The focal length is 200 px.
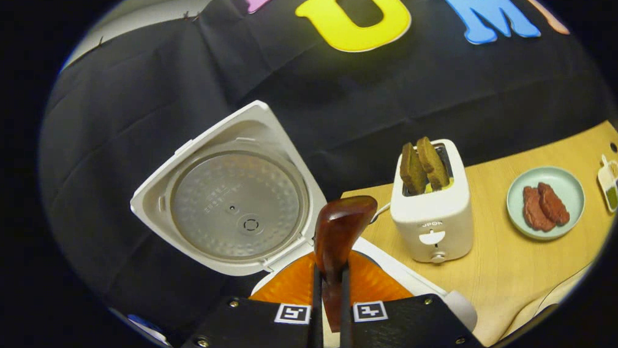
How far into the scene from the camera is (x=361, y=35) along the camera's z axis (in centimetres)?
43.0

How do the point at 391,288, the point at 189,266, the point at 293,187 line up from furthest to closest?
the point at 189,266 → the point at 293,187 → the point at 391,288

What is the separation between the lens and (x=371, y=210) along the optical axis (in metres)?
0.09

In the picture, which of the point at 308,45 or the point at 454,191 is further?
the point at 308,45

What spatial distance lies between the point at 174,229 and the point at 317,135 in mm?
619

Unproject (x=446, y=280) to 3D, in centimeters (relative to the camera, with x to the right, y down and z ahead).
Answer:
(24.4, 23.0, 24.6)

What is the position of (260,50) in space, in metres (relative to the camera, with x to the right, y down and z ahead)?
(-0.211, -0.546, 0.623)

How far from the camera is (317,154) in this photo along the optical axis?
0.79 meters

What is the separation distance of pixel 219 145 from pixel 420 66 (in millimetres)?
563

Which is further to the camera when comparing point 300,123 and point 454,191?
point 300,123

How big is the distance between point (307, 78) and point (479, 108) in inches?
22.95

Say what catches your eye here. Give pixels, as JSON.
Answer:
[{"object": "table", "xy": [517, 274]}]

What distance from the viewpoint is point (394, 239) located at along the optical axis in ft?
1.38

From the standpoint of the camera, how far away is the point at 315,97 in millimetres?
646

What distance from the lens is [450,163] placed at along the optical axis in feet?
0.93

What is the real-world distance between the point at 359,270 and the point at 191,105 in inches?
41.03

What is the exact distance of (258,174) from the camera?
9.80 inches

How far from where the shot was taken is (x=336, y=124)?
0.67 metres
